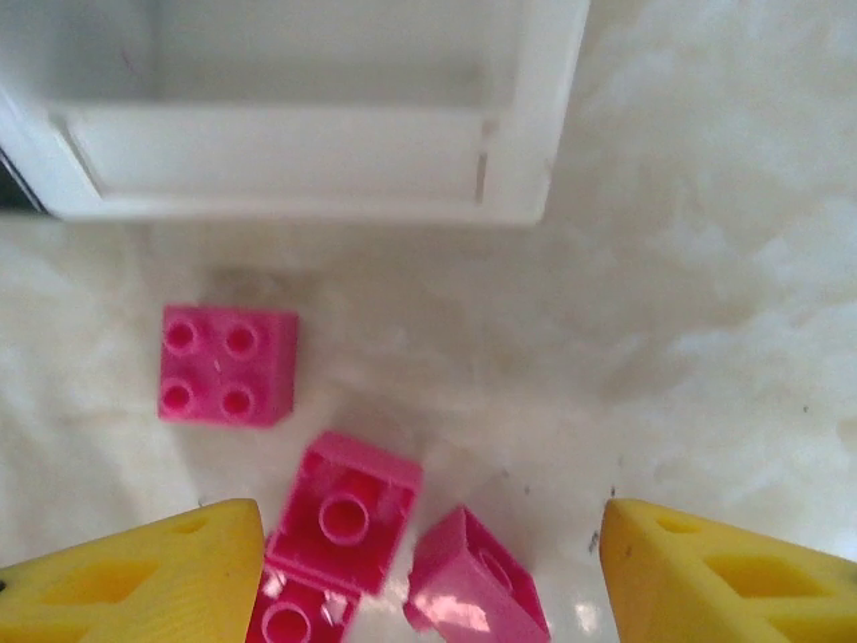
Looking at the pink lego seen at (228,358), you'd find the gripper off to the right in this shot.
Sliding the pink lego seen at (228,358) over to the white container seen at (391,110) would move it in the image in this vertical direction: up.
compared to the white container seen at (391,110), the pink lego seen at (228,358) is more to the left in this shot.
